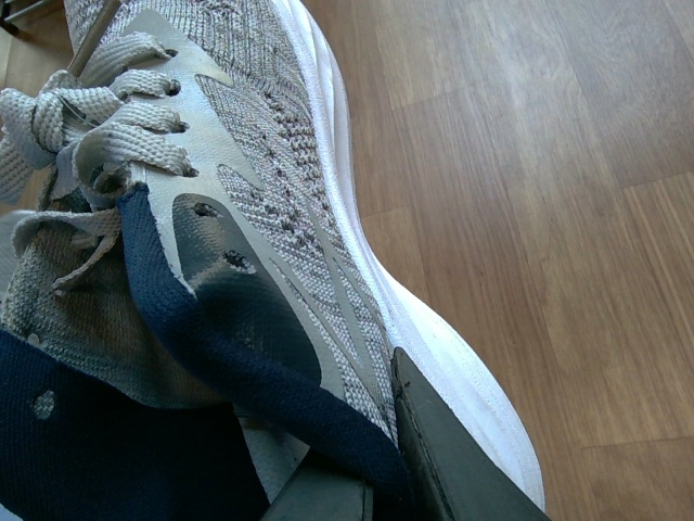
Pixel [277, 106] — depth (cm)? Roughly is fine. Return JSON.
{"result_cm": 12}

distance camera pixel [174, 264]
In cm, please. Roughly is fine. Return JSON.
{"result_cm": 6}

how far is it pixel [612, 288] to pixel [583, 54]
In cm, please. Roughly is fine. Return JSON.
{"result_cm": 31}

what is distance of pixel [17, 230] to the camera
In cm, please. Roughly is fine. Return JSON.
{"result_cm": 9}

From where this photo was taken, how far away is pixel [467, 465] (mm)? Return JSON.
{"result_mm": 64}

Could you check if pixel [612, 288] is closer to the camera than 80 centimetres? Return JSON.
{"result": true}

